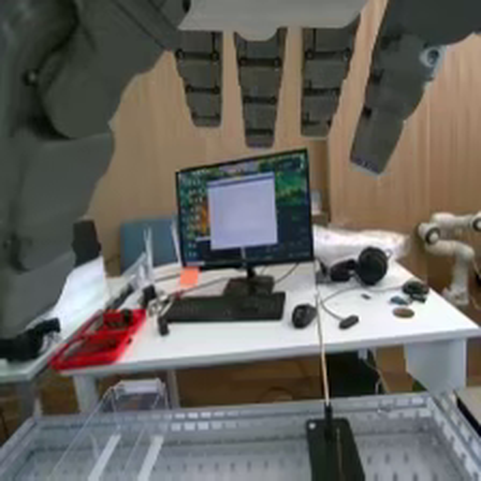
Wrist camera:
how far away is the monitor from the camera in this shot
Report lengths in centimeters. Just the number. 117.7
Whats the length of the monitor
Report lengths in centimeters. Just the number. 54.7
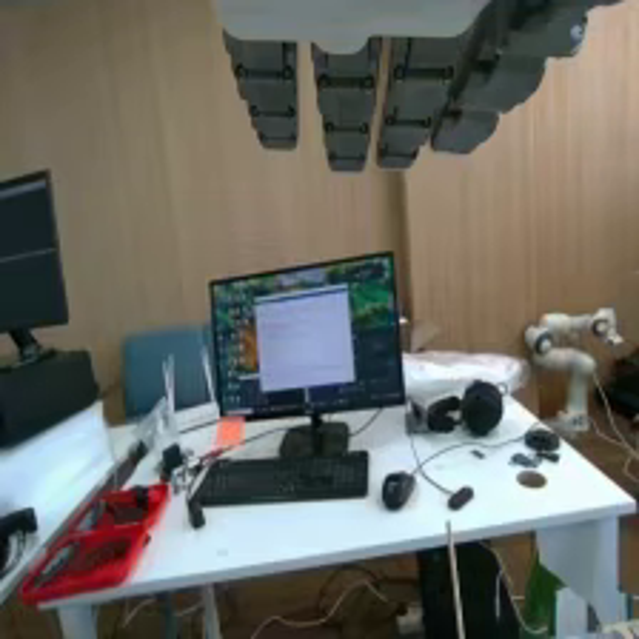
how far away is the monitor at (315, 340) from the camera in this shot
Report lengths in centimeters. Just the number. 112.5
